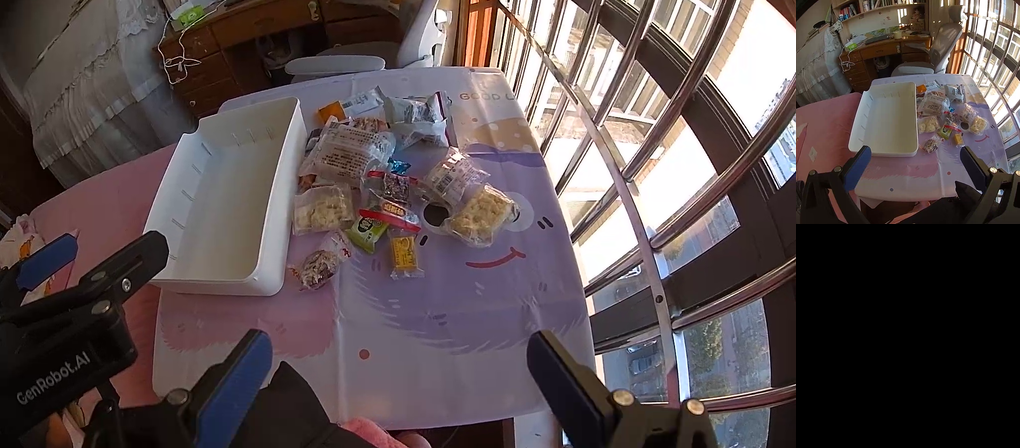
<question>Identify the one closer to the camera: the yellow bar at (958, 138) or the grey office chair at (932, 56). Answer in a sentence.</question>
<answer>From the camera's viewpoint, the closer of the yellow bar at (958, 138) and the grey office chair at (932, 56) is the yellow bar.</answer>
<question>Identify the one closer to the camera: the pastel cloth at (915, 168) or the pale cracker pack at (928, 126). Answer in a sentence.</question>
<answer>From the camera's viewpoint, the closer of the pastel cloth at (915, 168) and the pale cracker pack at (928, 126) is the pastel cloth.</answer>
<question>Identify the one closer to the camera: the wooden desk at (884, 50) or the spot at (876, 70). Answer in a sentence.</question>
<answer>From the camera's viewpoint, the closer of the wooden desk at (884, 50) and the spot at (876, 70) is the wooden desk at (884, 50).</answer>
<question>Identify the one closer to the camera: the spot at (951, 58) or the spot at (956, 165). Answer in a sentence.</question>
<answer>From the camera's viewpoint, the closer of the spot at (951, 58) and the spot at (956, 165) is the spot at (956, 165).</answer>
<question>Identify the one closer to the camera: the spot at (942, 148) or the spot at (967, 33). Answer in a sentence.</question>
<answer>From the camera's viewpoint, the closer of the spot at (942, 148) and the spot at (967, 33) is the spot at (942, 148).</answer>
